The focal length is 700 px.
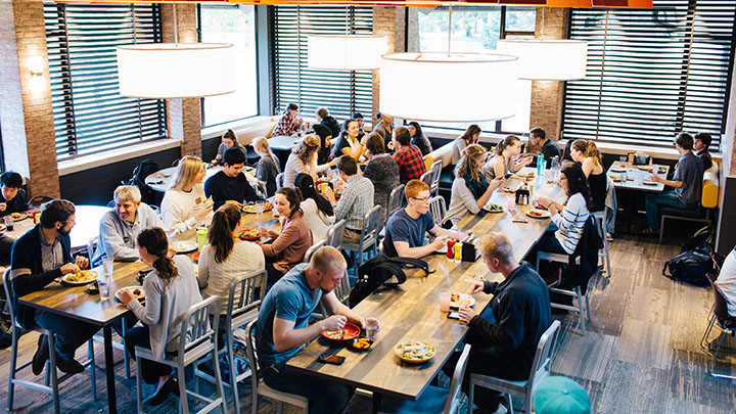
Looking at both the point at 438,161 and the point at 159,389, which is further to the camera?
the point at 438,161

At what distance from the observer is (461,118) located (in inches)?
113

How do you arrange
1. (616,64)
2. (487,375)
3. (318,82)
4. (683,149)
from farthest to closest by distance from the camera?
1. (318,82)
2. (616,64)
3. (683,149)
4. (487,375)

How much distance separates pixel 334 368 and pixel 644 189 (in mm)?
6213

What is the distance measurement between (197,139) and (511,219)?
20.2 ft

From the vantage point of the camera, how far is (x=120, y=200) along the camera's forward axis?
5.43m

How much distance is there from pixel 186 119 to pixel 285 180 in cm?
372

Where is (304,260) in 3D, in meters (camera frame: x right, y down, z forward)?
(-0.52, 0.43, 5.66)

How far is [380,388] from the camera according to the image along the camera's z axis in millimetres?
3691

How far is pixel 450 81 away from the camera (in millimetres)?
2832

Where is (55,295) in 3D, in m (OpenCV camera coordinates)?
(-2.12, 0.60, 4.74)

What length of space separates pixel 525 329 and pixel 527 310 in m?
0.14

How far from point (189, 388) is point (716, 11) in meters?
8.76

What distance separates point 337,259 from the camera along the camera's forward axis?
4.07 meters

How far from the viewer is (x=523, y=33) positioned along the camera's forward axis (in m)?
11.3

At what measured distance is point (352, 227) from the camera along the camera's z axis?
275 inches

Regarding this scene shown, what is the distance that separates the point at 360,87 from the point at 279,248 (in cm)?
758

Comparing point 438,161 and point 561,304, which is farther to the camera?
point 438,161

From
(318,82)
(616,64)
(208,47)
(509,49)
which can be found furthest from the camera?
(318,82)

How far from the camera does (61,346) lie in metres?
4.91

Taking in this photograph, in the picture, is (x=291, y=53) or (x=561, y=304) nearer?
(x=561, y=304)

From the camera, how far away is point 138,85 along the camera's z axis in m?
3.72

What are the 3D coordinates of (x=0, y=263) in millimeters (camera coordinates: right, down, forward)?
(-3059, 468, 5816)
